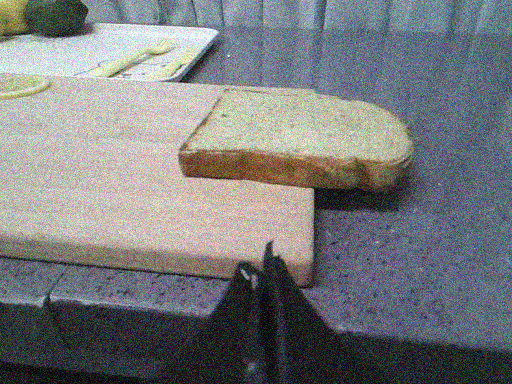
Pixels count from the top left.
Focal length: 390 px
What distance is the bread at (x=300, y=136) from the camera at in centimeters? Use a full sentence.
The distance between the lens and the bread at (x=300, y=136) is 25.8 centimeters.
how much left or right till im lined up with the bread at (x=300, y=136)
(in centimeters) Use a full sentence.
For the fingers to line up with the bread at (x=300, y=136), the hand should shift 2.7 centimeters to the right.
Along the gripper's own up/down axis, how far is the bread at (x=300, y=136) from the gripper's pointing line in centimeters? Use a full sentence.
To bring the jaws onto the bread at (x=300, y=136) vertically in the wrist view, the gripper should travel 0.9 centimeters up.
